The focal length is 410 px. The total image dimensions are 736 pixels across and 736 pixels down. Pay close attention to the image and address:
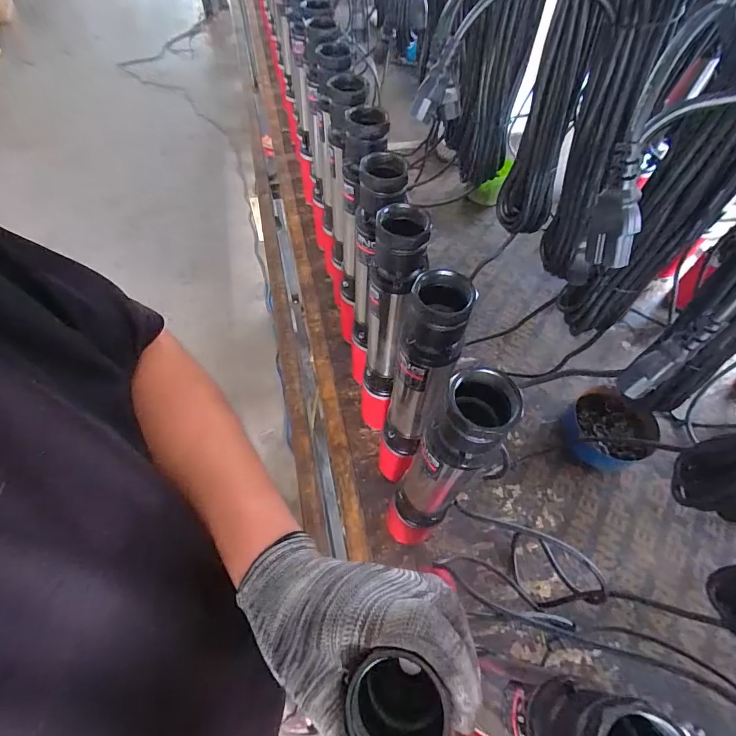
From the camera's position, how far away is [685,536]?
68.0cm

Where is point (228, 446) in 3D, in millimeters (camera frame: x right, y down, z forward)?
(-117, 66, 342)

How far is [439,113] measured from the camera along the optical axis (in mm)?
488

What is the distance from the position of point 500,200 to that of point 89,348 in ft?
1.66

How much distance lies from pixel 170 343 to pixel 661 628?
0.78 meters

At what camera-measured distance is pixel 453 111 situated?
497mm

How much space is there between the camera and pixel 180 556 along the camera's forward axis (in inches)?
10.76

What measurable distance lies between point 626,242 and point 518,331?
26.45 inches

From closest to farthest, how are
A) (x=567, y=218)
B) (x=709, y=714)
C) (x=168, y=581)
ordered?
(x=168, y=581)
(x=567, y=218)
(x=709, y=714)

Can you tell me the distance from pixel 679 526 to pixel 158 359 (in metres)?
0.83

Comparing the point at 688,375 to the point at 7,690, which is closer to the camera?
the point at 7,690

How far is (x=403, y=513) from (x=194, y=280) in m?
1.93

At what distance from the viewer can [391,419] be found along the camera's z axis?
0.56 m

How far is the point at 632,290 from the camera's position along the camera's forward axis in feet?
1.27

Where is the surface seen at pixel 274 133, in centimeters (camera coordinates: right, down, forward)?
(-30.0, -75.2, 130.6)

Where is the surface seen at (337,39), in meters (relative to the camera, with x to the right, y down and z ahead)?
(-0.048, -0.515, 0.637)

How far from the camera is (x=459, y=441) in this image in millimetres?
341

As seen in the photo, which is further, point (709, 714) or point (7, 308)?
point (709, 714)

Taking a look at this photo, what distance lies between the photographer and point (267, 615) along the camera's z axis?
26.6 centimetres

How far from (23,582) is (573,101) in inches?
22.36

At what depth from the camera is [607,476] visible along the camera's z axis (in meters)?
0.72

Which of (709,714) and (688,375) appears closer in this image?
(688,375)

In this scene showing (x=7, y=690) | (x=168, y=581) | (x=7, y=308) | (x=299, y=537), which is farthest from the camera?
(x=299, y=537)
